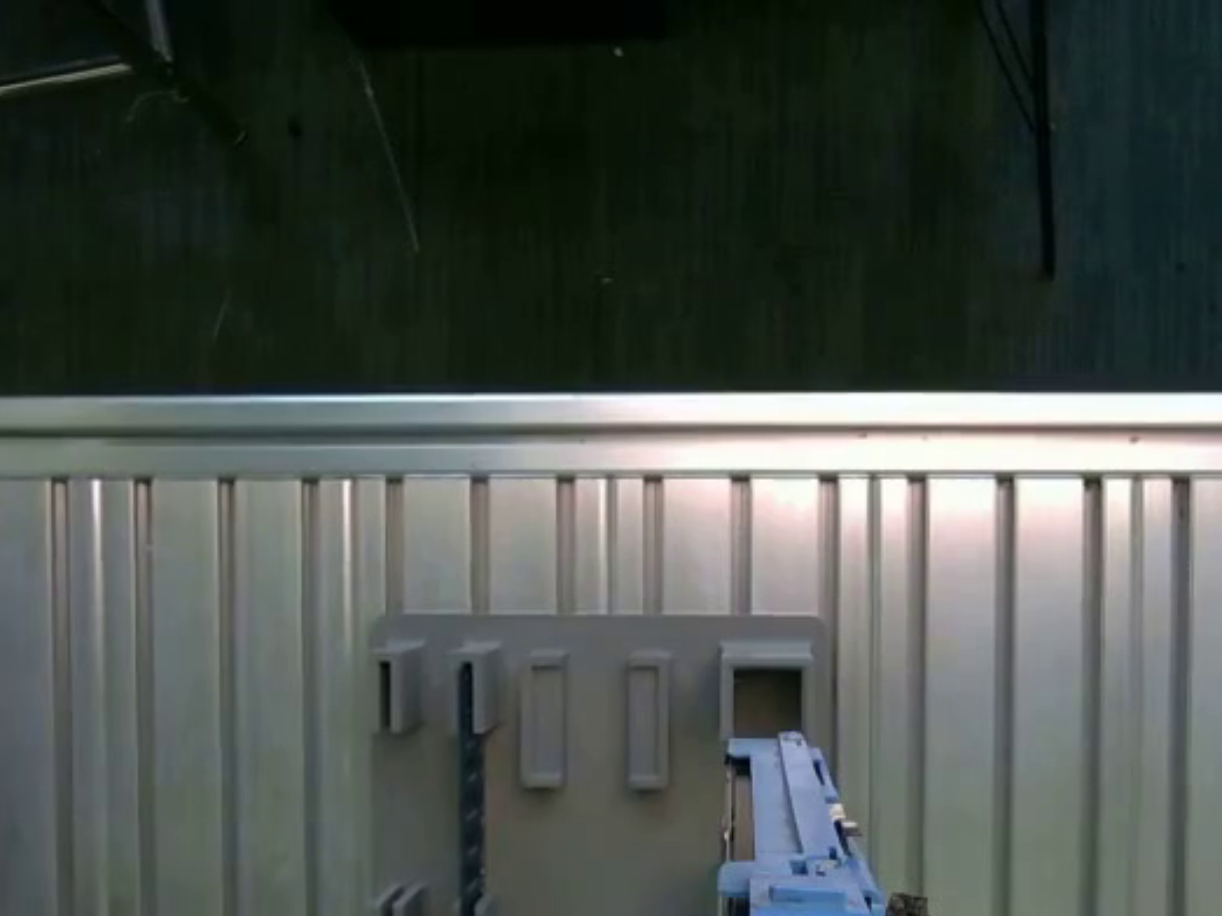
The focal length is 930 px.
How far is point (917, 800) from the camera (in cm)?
42.0
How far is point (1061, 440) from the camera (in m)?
0.41
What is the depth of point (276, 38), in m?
1.25
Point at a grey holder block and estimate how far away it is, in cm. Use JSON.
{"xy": [545, 667], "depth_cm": 40.5}
